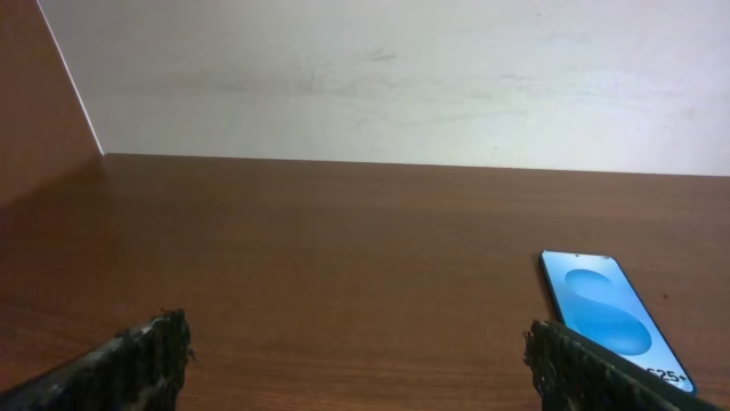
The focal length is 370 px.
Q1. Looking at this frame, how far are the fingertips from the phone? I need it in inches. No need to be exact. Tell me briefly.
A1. Approximately 12 in.

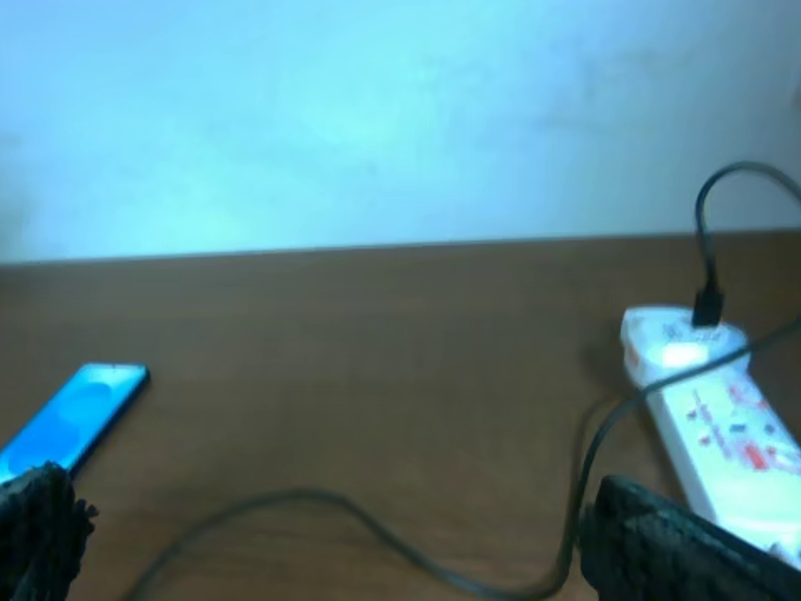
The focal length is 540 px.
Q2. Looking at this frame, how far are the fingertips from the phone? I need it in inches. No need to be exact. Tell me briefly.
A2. Approximately 16 in.

